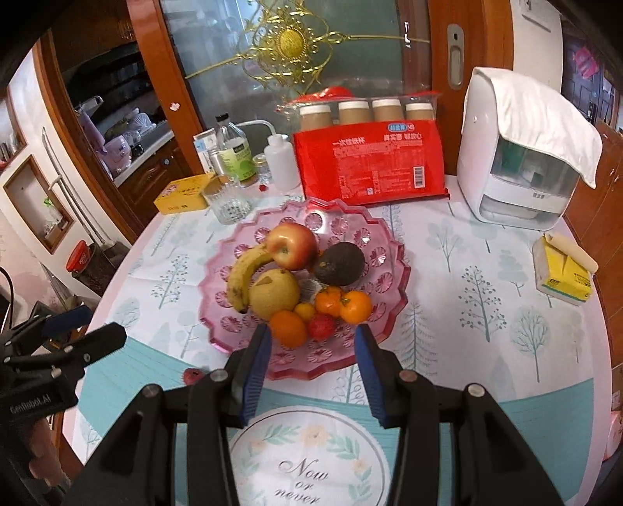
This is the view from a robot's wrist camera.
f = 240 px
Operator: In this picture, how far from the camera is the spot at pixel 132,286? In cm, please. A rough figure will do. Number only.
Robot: 43
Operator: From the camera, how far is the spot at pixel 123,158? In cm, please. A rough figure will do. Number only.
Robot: 97
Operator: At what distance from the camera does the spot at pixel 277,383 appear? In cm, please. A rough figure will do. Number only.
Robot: 28
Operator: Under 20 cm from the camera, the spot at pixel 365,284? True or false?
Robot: false
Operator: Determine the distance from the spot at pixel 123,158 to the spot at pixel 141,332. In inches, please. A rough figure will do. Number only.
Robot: 50
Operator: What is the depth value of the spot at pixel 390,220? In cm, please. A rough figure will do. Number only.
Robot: 42
